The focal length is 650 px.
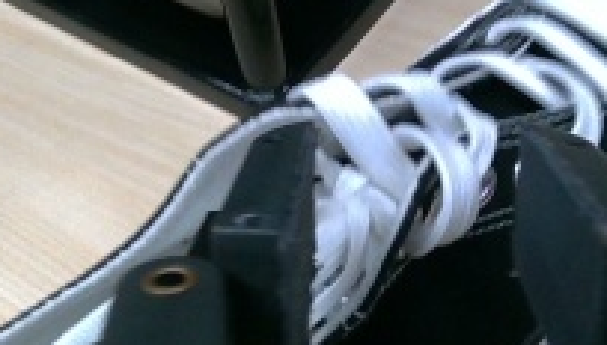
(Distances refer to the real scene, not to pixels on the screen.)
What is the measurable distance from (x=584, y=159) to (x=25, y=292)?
6.82 inches

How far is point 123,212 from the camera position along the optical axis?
0.22m

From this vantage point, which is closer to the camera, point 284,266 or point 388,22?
point 284,266

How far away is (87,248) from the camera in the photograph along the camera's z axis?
21.0 cm

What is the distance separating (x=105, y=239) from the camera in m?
0.21

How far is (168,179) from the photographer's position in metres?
0.22

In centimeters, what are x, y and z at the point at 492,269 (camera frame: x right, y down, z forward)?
(4.6, 2.3, 15.7)

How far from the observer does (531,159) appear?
92 millimetres

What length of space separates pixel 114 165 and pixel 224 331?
0.18 m

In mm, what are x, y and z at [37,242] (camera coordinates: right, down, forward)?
(-84, 22, 213)

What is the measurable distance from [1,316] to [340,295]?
0.12 metres

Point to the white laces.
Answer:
[394, 156]

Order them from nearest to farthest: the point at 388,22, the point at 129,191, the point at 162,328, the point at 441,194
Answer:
the point at 162,328 → the point at 441,194 → the point at 129,191 → the point at 388,22

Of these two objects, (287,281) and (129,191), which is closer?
(287,281)

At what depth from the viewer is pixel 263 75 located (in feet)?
0.72

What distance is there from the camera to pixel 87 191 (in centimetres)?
22.3

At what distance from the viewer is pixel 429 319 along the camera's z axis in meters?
0.15

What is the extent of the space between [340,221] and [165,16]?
0.505ft
